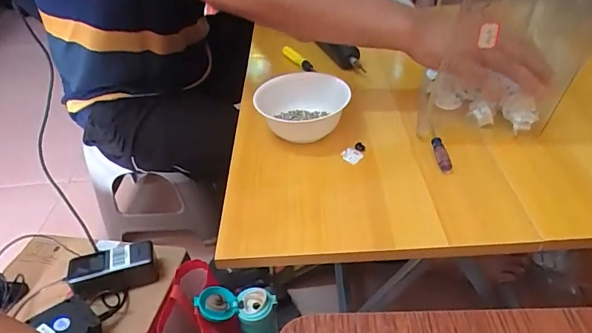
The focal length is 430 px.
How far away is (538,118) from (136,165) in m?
0.707

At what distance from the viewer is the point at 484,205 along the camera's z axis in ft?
1.684

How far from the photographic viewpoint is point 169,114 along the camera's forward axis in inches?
32.75

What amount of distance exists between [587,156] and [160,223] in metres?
0.896

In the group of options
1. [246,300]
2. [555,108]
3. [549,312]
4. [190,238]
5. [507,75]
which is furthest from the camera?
[190,238]

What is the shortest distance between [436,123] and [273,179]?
0.804ft

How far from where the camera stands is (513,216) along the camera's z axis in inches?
19.98

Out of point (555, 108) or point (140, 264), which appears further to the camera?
point (140, 264)

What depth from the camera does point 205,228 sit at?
1.046 meters

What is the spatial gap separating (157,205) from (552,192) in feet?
3.836

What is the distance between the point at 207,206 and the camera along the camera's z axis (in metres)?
0.991

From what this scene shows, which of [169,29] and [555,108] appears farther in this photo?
[169,29]

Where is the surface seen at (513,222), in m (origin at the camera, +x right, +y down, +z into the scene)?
(0.260, 0.067, 0.509)

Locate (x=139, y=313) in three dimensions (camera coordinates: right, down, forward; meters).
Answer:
(-0.249, 0.233, 0.677)

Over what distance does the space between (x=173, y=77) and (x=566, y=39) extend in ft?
2.276

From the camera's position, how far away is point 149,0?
65.5 cm

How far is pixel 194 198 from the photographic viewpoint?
0.981 meters

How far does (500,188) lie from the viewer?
1.658 ft

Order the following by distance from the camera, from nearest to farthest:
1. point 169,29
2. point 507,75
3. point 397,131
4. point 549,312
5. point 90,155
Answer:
point 549,312 → point 507,75 → point 397,131 → point 169,29 → point 90,155

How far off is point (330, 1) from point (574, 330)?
46.1cm

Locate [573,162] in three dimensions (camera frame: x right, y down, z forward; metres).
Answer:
(0.315, -0.004, 0.483)

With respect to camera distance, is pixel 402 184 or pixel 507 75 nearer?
pixel 507 75

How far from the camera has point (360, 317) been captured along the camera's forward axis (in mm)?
305
